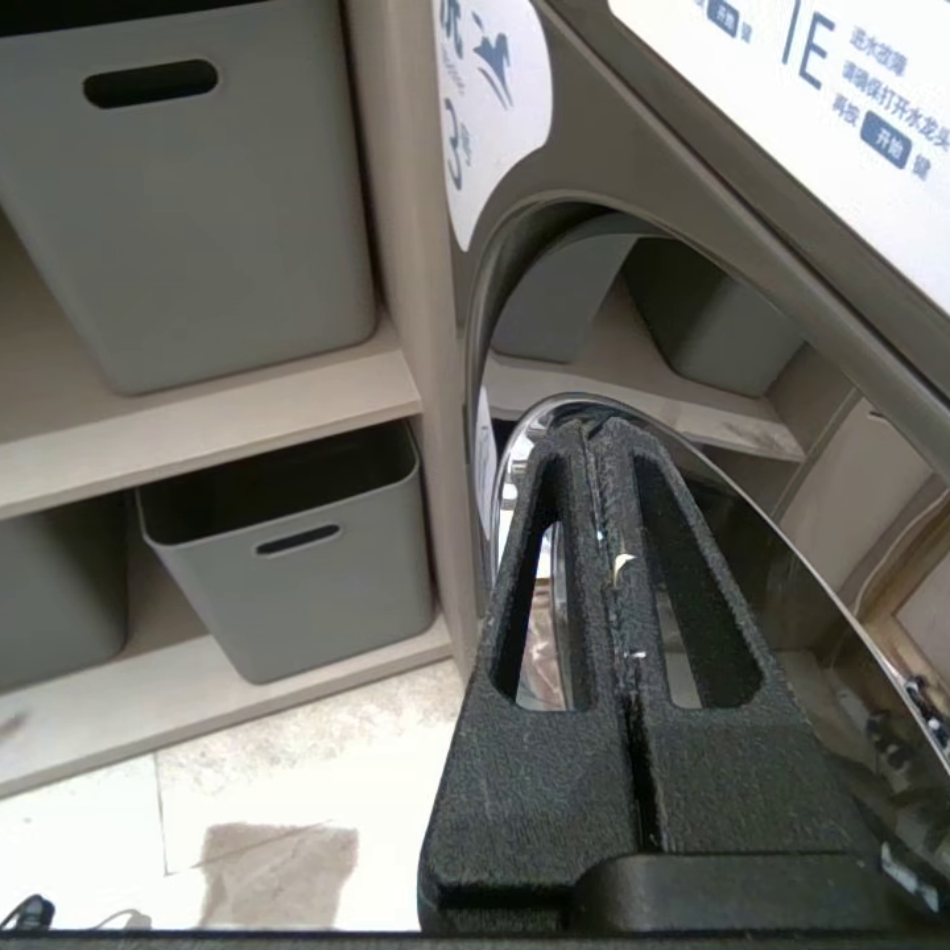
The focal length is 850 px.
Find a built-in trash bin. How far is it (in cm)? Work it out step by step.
Position in the image: (284, 532)
Edge pixels: (182, 589), (422, 527)
Size in pixels = √((422 − 182)² + (589 − 527)²) = 248 px
Actual size ≈ 23.9 cm
Depth = focal length × actual size / size in pixels = 850 × 23.9 / 248 = 81.9 cm
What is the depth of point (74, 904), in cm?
87.6
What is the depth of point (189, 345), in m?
0.696
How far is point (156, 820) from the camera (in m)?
0.940
